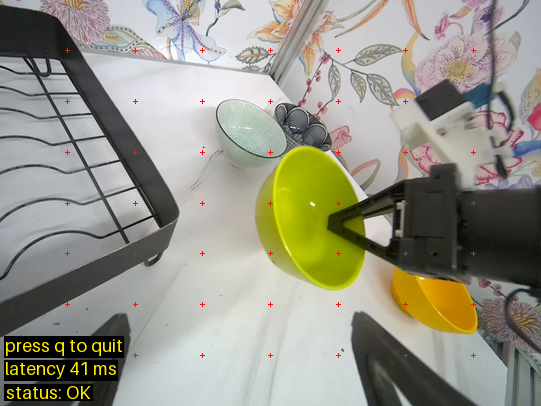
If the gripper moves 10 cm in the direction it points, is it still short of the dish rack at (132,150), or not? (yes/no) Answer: Yes
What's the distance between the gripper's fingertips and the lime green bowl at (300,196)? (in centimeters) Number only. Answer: 18.0
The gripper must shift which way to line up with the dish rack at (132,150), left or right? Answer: left
